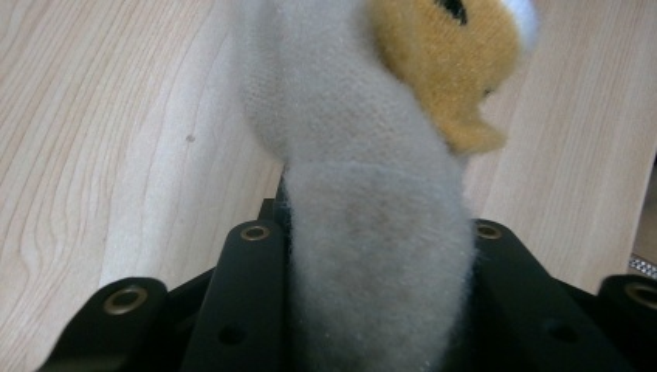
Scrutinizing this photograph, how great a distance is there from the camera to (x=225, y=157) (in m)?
0.169

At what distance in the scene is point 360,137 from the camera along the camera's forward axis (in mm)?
68

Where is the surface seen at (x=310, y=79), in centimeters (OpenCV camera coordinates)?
(-0.4, -2.3, 7.1)

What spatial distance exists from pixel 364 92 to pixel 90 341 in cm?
6.4

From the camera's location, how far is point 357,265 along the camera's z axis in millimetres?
65

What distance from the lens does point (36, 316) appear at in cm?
15.3

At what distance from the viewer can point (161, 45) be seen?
17.5 cm

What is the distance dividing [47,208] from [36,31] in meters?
0.092

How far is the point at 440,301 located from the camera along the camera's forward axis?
64 mm

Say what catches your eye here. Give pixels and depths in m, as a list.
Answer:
- plush (364, 233): 0.065 m

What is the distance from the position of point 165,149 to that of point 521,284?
0.162 meters

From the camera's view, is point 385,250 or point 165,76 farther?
point 165,76

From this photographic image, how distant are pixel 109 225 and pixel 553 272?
0.223m

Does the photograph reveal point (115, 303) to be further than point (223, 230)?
No

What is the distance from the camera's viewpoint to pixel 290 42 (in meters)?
0.074

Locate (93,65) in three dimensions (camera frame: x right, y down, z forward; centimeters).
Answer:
(-12.1, -6.2, 17.1)

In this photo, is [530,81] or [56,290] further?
[530,81]

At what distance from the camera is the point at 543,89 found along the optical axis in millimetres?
185
